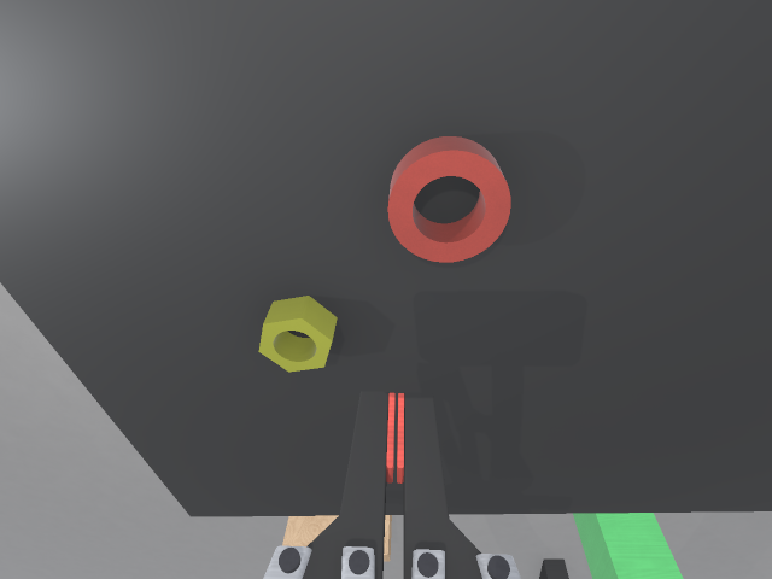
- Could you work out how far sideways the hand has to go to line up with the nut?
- 0.060 m left.
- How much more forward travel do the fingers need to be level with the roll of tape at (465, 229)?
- 0.092 m.
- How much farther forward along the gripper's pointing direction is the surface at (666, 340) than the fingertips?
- 0.099 m.
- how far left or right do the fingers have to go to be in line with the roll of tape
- 0.031 m right.
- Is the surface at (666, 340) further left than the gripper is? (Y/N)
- N.
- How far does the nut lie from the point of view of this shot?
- 0.253 m.
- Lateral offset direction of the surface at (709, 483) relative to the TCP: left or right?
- Right.
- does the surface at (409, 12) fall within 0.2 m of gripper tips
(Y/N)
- Y.
